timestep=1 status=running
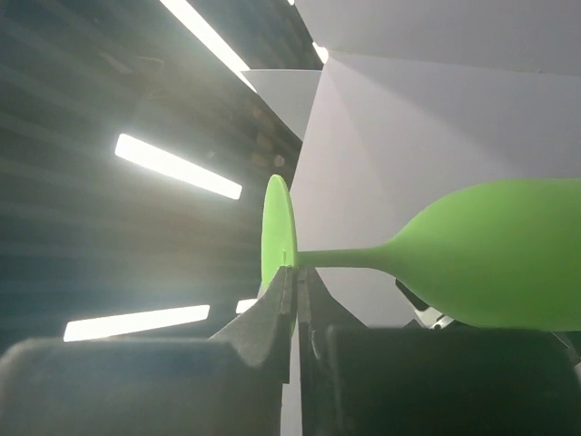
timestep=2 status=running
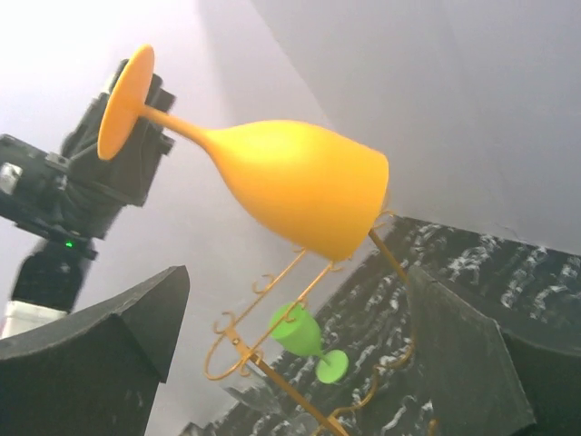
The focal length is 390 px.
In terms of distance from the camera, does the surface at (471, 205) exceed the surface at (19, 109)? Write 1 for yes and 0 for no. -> 1
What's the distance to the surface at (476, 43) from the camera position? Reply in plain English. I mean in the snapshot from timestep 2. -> I'd say 0.54m.
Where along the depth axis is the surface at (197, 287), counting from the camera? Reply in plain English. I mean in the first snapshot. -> The surface at (197, 287) sits about 2.91m away.
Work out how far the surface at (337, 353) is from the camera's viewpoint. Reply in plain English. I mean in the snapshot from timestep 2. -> Roughly 0.82m.
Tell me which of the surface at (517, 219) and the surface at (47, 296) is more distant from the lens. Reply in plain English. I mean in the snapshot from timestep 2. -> the surface at (517, 219)
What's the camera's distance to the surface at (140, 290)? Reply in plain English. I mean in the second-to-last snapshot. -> Roughly 2.43m.
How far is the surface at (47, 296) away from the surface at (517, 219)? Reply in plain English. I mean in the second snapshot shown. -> Around 0.75m, point to point.
